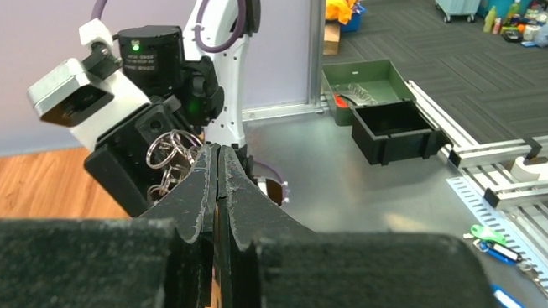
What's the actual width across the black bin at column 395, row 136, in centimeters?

Roughly 17.0 cm.

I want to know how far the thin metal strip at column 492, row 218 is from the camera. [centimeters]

62.8 cm or so.

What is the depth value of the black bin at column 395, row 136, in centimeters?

That's 71.4 cm.

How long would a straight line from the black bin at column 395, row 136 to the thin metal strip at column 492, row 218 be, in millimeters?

Best guess: 208 mm.

